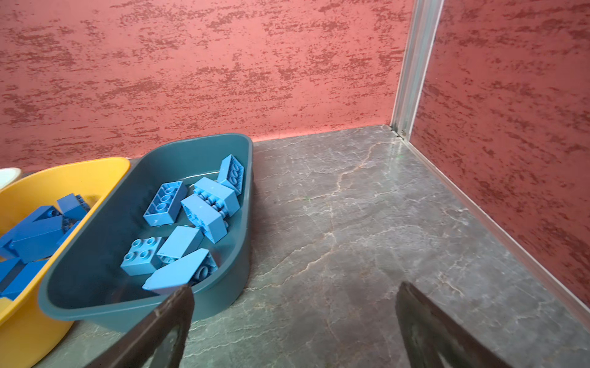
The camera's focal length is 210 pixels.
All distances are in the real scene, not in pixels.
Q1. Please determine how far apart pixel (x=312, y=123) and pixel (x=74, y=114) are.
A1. 0.488 metres.

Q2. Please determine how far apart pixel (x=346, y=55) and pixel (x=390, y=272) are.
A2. 0.363 metres.

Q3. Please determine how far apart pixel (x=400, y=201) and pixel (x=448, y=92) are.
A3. 0.218 metres.

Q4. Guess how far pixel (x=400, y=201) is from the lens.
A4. 0.277 metres.

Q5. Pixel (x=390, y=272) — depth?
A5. 0.207 metres.

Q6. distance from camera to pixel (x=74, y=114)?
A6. 0.414 metres.

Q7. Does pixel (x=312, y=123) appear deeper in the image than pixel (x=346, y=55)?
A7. Yes.

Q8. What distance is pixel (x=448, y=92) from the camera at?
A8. 0.350 metres.

